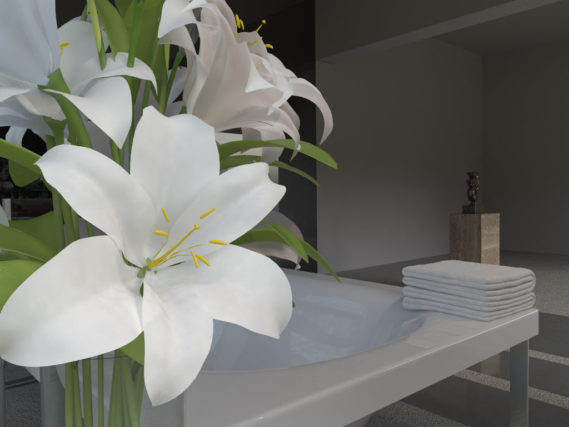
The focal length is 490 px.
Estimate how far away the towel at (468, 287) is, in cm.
164.8
